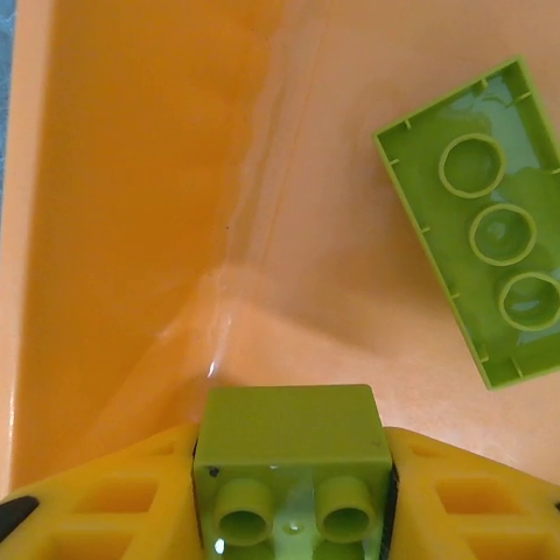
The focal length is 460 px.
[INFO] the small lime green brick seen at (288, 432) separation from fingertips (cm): 1.9
